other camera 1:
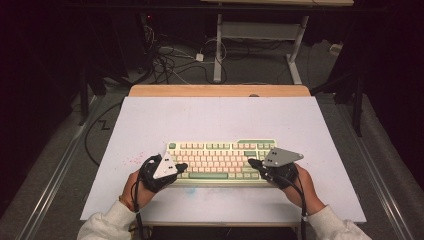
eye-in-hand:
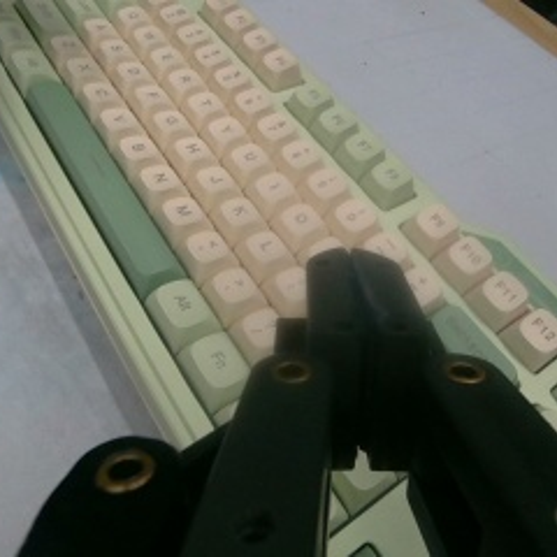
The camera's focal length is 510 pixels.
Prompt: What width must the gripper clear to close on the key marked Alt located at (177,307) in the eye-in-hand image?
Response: 0.016 metres

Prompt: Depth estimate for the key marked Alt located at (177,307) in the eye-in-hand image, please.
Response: 0.165 metres

